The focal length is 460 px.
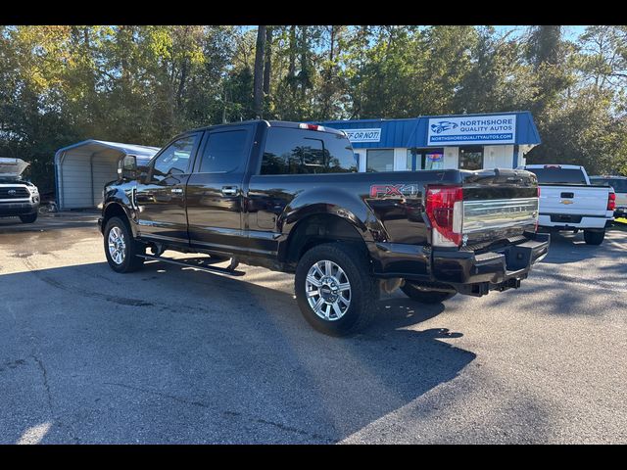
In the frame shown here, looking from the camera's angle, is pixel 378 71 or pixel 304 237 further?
pixel 378 71

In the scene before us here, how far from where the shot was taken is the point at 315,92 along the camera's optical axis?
97.7 feet

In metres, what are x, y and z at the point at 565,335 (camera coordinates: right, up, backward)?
(2.55, -1.01, -4.62)

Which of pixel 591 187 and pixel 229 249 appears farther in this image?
pixel 591 187

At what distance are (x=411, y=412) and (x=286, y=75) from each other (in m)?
29.7

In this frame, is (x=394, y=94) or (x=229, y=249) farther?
(x=394, y=94)

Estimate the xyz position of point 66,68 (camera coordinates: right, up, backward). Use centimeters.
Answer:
(-1210, 817, -2241)

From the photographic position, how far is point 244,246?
5312 millimetres

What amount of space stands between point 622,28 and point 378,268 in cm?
3777

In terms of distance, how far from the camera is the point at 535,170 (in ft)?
39.1

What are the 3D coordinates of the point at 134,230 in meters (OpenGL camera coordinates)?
(-2.69, 0.07, -6.88)

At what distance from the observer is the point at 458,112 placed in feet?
86.2

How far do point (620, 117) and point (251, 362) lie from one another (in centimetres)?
3258

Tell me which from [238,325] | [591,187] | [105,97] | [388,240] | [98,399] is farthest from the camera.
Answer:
[105,97]

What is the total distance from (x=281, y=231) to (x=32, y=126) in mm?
23473

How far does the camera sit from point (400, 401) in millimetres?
3201

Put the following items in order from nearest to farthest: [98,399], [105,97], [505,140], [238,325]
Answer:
1. [98,399]
2. [238,325]
3. [505,140]
4. [105,97]

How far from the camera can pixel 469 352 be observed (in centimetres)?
417

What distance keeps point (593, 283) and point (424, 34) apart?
24.2 m

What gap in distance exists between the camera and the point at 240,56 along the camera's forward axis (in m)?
32.3

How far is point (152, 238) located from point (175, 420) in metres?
4.13

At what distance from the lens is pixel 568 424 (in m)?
2.89

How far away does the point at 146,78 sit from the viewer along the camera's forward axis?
77.9 ft
